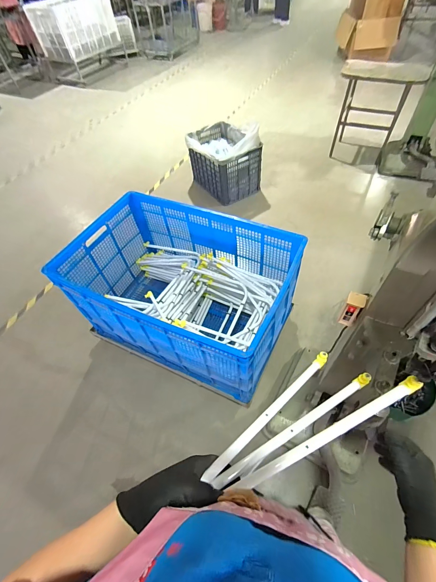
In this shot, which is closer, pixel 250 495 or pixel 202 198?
pixel 250 495

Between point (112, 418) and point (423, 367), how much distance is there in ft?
5.00

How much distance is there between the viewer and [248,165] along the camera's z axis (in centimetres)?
249.8

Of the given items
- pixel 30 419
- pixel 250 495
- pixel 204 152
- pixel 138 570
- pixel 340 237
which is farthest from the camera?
pixel 204 152

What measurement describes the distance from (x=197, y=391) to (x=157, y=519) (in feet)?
4.49

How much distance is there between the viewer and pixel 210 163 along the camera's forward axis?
2463 millimetres

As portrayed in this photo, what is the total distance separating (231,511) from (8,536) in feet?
5.91

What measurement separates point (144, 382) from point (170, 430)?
31.2cm

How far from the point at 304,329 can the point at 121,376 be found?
1.17 meters

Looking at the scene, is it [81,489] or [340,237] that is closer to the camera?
[81,489]

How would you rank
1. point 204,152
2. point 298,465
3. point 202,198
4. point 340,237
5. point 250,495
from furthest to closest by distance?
point 202,198 > point 204,152 > point 340,237 > point 298,465 > point 250,495

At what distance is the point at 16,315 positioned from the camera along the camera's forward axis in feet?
6.67

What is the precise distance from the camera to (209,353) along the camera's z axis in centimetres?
114.2

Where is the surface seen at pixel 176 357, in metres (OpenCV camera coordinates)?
(-0.203, 0.331, 1.338)

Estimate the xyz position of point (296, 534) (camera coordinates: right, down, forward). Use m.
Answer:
(0.076, 0.235, 0.238)

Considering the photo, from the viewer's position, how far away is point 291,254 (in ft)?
4.44

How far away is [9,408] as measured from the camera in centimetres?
162.1

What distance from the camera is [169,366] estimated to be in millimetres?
1516

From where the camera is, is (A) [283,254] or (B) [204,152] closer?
(A) [283,254]

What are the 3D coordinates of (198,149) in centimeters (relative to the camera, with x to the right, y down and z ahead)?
(-15.6, -119.3, 249.2)

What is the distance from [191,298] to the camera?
63.86 inches

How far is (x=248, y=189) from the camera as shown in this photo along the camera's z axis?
2.66m

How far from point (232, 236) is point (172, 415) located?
105.2 cm
